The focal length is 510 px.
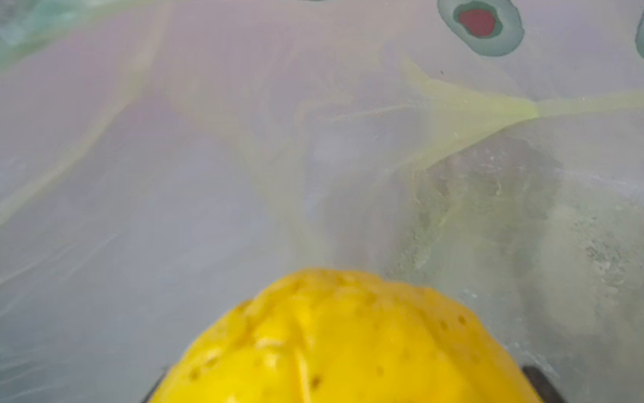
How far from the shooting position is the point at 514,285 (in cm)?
26.5

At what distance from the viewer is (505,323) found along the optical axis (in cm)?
25.6

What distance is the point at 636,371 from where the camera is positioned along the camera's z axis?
0.728 ft

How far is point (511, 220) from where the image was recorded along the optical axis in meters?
0.285
